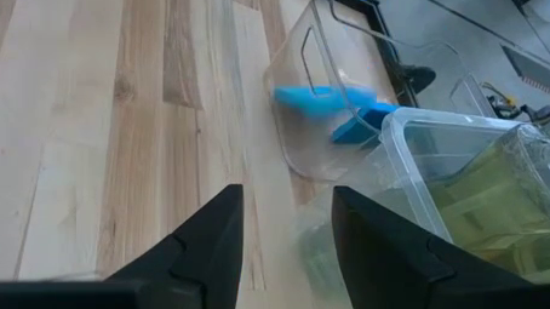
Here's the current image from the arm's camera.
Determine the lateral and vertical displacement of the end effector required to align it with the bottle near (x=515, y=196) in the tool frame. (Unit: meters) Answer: Go 0.142 m to the right and 0.057 m down.
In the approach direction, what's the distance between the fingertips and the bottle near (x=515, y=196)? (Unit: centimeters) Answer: Close to 10.3 cm.
